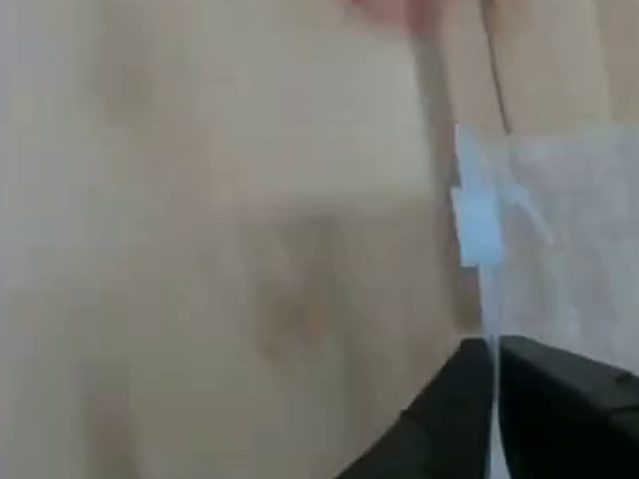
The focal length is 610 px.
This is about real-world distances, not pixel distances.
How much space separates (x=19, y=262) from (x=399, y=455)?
9.1 cm

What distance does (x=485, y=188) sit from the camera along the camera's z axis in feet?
0.414

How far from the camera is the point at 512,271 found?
0.124 meters

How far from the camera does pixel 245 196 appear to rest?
127 mm

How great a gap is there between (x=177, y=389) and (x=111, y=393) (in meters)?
0.012

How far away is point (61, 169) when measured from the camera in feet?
0.421

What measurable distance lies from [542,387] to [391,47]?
8.2 centimetres

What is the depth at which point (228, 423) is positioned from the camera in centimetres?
12.0

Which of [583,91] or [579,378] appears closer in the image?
[579,378]

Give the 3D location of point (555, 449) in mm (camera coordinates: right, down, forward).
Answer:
(25, 23, 62)

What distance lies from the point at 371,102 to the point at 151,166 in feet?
0.150

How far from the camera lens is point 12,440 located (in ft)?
0.397

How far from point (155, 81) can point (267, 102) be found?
2.2cm

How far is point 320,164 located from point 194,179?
25 millimetres

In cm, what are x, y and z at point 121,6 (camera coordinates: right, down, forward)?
(-3.9, -4.7, 13.3)

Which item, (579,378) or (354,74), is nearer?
(579,378)

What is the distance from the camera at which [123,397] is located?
0.122 m

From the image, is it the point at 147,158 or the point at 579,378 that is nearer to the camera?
the point at 579,378

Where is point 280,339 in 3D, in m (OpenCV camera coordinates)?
(-0.007, 0.020, 0.123)

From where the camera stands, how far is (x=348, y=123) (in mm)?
129

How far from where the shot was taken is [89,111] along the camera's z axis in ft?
0.426
